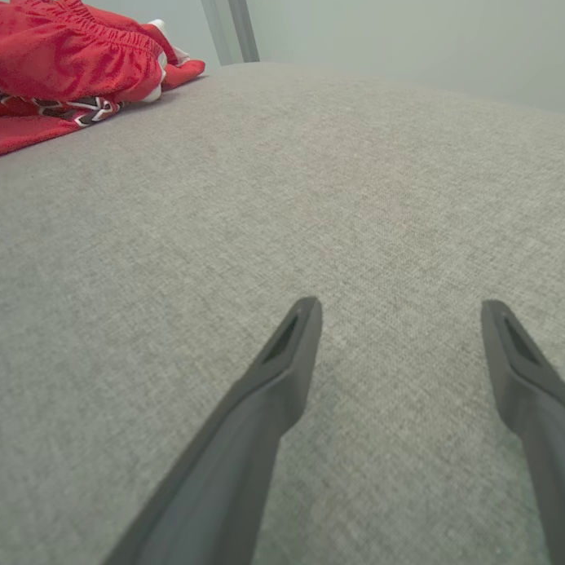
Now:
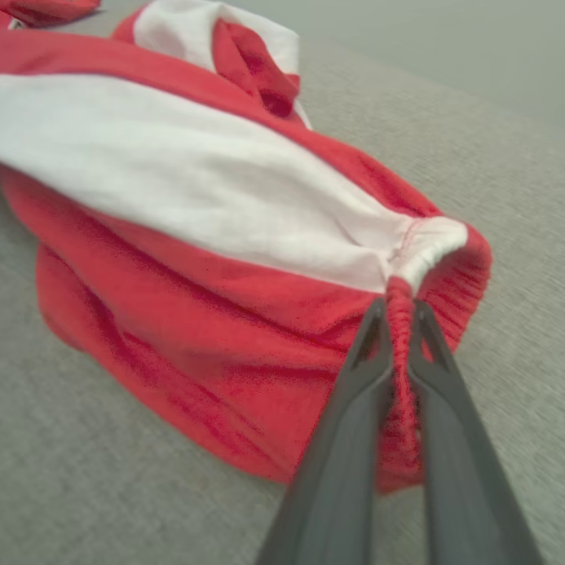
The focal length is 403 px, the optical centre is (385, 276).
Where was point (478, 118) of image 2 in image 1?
out of view
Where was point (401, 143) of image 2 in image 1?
out of view
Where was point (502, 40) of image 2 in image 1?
out of view
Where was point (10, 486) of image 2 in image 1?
out of view
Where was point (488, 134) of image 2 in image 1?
out of view
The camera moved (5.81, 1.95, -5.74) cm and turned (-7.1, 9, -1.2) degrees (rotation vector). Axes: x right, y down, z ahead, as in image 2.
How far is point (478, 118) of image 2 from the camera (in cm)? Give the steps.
Match in image 1: out of view, so can't triangulate
Estimated depth ~ 28.5 cm
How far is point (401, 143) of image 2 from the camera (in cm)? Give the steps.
Match in image 1: out of view, so can't triangulate
Estimated depth ~ 24.1 cm
